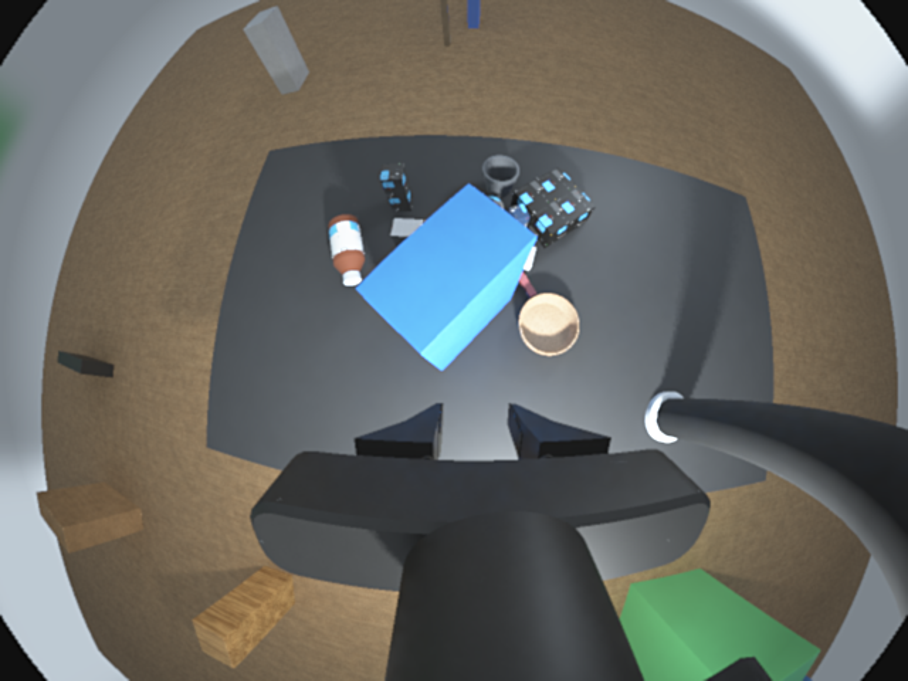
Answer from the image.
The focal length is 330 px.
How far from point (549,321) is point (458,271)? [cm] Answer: 27.4 cm
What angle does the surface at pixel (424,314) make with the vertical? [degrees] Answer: 90 deg
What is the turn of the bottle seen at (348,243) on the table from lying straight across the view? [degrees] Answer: 75 deg
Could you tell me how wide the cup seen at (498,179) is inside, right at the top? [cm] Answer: 5.8 cm
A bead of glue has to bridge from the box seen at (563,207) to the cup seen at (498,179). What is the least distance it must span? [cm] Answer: 1.7 cm
